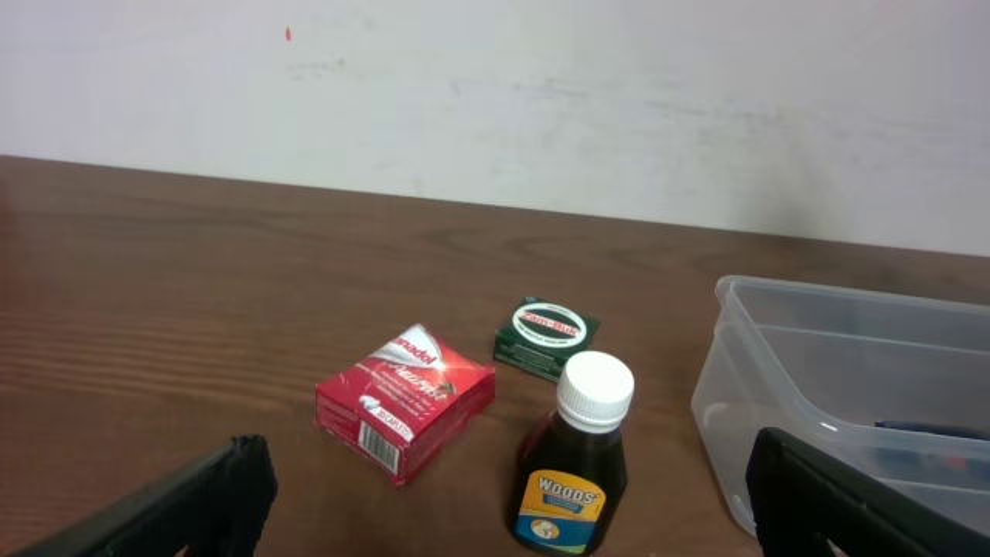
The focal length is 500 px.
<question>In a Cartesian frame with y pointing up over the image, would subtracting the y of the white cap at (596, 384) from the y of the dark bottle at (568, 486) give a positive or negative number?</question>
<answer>negative</answer>
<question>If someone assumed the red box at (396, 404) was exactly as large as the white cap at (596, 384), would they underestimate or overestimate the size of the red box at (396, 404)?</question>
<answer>underestimate</answer>
